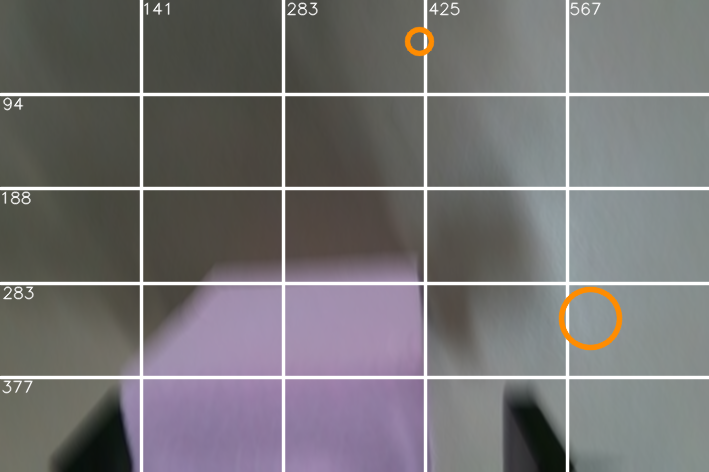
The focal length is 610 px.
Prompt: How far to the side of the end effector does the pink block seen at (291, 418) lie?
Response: left: 0.3 cm

